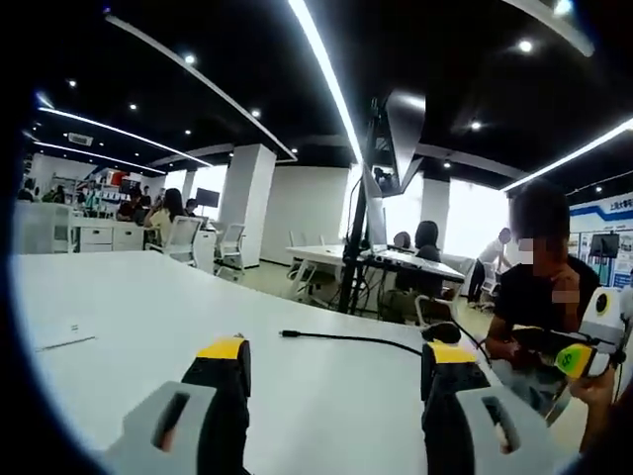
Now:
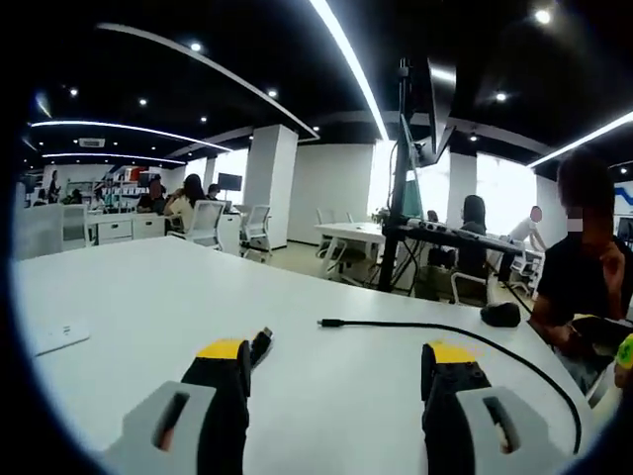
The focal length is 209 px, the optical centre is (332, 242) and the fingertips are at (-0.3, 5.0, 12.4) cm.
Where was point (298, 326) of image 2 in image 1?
[268, 336]
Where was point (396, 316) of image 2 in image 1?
[357, 332]
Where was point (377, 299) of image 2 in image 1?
[341, 319]
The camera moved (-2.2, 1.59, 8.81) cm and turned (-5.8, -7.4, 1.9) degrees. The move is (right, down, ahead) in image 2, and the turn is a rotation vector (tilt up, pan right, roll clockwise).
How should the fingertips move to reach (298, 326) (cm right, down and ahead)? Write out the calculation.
In image 1: (268, 336)
Lens distortion: too large to triangulate
Depth by eye ≈ 26.1 cm
Right of the camera ≈ -4.6 cm
Down from the camera ≈ 11.1 cm
From the fingertips = (right, down, depth) - fingertips = (-4.6, 11.1, 26.1) - (-0.3, 5.0, 12.4) = (-4.3, 6.1, 13.7) cm
Would closing now pinch that exact spot? no
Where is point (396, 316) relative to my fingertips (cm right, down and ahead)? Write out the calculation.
In image 1: (357, 332)
Lens distortion: too large to triangulate
Depth by eye ≈ 31.0 cm
Right of the camera ≈ 10.2 cm
Down from the camera ≈ 11.7 cm
From the fingertips = (right, down, depth) - fingertips = (10.2, 11.7, 31.0) - (-0.3, 5.0, 12.4) = (10.5, 6.7, 18.6) cm
Would closing now pinch that exact spot? no
